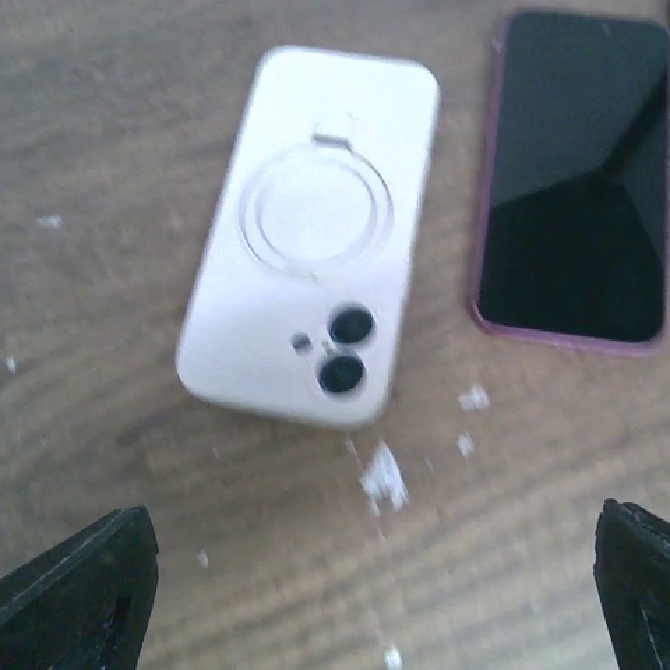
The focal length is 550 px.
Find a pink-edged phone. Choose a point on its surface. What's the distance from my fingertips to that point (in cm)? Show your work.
Where the fingertips would meet: pixel (374, 539), depth ≈ 9.5 cm
Pink-edged phone: pixel (571, 222), depth ≈ 20.7 cm
Forward = object depth - fingertip depth = 20.7 - 9.5 = 11.2 cm
Right of the fingertips ≈ 7.6 cm
Down from the fingertips ≈ -7.9 cm
Distance = √(forward² + right² + down²) = √(11.2² + 7.6² + (-7.9)²) = 15.7 cm
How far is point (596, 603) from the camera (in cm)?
18.0
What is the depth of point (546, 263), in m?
0.20
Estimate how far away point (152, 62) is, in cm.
24.1
